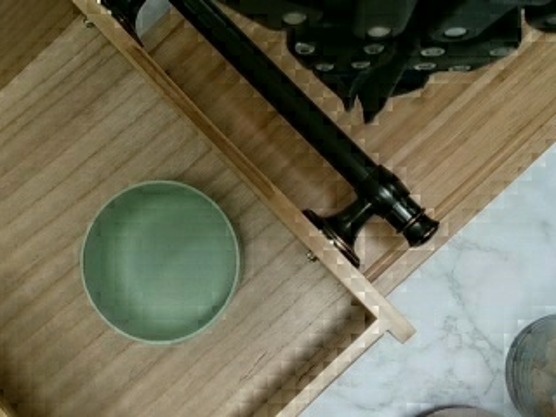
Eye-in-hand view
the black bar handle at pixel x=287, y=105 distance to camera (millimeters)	365
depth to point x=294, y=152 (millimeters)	435
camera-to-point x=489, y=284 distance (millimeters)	435
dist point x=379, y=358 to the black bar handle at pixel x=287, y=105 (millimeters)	216
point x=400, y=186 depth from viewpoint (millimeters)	357
